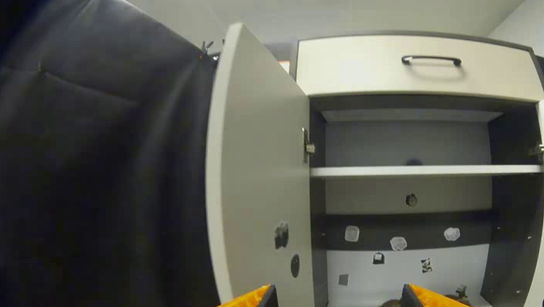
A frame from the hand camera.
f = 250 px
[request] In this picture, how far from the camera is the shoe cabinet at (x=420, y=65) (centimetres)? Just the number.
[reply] 36.4
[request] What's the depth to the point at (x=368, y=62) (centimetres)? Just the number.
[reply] 40.0
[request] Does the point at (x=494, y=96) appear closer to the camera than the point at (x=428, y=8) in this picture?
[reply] Yes.
